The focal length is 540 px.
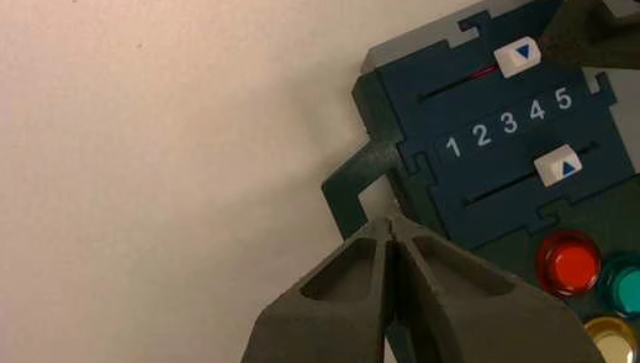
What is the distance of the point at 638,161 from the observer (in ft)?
0.839

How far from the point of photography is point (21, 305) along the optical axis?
0.356 metres

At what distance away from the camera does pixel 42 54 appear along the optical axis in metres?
0.344

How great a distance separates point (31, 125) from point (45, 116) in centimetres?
1.0

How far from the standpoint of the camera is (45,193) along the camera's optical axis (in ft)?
1.151

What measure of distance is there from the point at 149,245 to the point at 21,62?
0.142 m

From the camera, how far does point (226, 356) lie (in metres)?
0.356

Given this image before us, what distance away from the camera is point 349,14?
338 millimetres

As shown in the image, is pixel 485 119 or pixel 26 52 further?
pixel 26 52

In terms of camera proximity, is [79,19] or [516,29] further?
[79,19]

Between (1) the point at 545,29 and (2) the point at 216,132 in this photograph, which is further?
(2) the point at 216,132

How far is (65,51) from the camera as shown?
34.3 cm

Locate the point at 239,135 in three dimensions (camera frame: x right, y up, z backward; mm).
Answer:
(-51, 30, -345)

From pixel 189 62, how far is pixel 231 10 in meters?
0.043

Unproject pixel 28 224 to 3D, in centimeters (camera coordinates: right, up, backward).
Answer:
(-18.4, -2.6, -35.2)

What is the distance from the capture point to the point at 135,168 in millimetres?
348

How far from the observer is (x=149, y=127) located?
0.346 meters

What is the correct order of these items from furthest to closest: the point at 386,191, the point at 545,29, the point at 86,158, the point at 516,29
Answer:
the point at 86,158 → the point at 386,191 → the point at 516,29 → the point at 545,29

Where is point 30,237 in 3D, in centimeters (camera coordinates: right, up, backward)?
(-18.3, -3.5, -35.3)

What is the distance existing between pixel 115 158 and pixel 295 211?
0.119m

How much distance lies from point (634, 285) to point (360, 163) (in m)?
0.146

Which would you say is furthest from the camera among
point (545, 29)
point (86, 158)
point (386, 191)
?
point (86, 158)

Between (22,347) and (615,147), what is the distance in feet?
1.218
